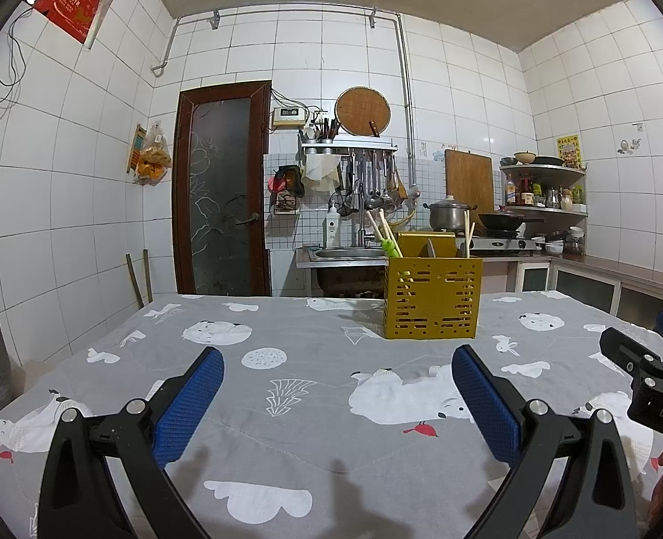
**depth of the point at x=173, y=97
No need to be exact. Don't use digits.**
one hundred forty-one centimetres

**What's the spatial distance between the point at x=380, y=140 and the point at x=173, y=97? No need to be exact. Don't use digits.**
one hundred forty-six centimetres

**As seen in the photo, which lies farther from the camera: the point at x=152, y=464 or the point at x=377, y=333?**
the point at x=377, y=333

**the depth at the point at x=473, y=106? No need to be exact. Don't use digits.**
one hundred sixty-eight centimetres

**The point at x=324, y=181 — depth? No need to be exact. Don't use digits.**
one hundred fifty-one centimetres

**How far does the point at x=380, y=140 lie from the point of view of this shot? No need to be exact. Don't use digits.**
one hundred sixty-one centimetres

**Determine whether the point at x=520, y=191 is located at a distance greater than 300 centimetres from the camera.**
no

